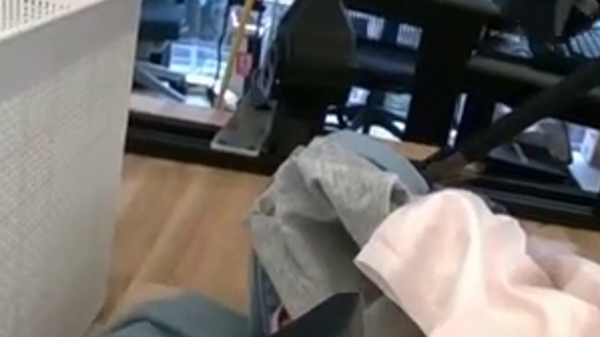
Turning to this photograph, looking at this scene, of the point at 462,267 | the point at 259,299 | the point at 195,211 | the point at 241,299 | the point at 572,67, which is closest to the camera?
the point at 462,267

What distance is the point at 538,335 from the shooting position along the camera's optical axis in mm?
217

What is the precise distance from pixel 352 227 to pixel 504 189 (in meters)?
0.57

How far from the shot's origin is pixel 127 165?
2.399ft

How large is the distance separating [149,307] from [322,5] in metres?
0.38

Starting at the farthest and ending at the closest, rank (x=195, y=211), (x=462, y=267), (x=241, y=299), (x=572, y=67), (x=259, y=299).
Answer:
1. (x=572, y=67)
2. (x=195, y=211)
3. (x=241, y=299)
4. (x=259, y=299)
5. (x=462, y=267)

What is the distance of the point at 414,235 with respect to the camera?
228 millimetres

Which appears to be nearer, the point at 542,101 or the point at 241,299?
the point at 241,299

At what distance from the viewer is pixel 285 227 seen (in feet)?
0.89

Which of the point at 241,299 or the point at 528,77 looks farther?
the point at 528,77

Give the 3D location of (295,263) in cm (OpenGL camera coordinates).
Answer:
(-0.1, -3.9, -26.8)

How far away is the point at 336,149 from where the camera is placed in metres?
0.29

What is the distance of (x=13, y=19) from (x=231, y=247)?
0.26 m

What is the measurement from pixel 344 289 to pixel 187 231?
0.37 metres

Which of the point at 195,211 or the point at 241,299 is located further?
the point at 195,211

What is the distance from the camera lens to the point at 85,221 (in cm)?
40.4

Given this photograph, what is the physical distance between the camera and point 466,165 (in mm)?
756

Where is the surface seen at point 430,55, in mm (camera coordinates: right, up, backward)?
(221, 190, -1085)

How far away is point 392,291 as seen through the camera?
0.22m

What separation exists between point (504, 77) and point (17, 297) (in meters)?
0.87

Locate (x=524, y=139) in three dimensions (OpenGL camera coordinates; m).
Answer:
(0.331, 0.044, -0.923)

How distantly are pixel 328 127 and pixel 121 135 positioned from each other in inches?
11.84

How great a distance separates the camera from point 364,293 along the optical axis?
0.867 feet
